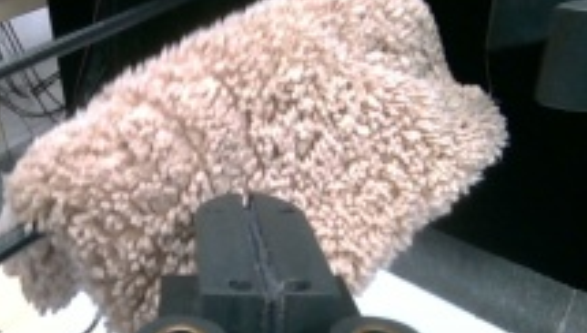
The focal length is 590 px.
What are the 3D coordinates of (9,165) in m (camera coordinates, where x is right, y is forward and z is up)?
(-0.766, 1.503, 0.008)

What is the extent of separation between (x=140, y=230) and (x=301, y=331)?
0.129 ft

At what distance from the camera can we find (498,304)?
1.377 m

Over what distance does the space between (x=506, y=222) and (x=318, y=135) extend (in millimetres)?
1262

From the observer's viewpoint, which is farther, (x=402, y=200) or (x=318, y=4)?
(x=318, y=4)

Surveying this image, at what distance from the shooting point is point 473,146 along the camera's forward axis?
0.532 feet

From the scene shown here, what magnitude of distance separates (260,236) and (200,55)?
0.176 ft

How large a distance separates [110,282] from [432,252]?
1.452m

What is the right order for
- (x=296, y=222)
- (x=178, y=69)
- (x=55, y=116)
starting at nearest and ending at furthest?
(x=296, y=222) < (x=178, y=69) < (x=55, y=116)

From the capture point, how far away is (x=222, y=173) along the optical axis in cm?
11.8

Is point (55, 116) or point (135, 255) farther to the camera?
point (55, 116)

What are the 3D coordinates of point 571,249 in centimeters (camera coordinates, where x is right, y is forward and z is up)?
(53.8, 127.3, -16.8)

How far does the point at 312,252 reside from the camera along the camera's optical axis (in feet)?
0.295

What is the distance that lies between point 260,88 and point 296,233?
45 millimetres

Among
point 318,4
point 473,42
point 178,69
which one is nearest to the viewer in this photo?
point 178,69

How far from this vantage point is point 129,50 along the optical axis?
1.380 meters

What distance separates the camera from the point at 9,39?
1.577 m

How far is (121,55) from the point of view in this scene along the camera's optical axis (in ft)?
4.484

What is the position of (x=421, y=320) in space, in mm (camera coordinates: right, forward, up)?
(91, 448, -113)

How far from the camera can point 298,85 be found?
0.142 metres

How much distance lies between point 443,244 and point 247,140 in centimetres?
146.5

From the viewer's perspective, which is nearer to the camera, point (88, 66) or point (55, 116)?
point (88, 66)

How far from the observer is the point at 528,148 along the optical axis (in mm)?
1220
